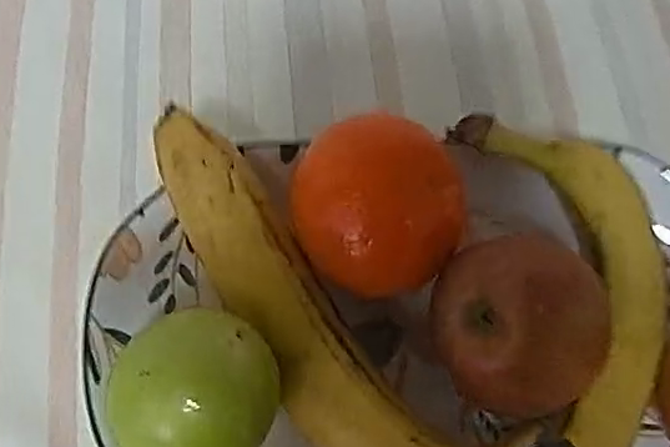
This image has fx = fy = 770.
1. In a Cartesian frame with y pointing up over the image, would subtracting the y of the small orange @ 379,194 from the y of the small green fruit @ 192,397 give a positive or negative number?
negative
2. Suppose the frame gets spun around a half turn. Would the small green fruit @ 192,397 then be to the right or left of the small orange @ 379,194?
right
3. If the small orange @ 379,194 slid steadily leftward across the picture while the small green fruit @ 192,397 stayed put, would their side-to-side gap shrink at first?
yes
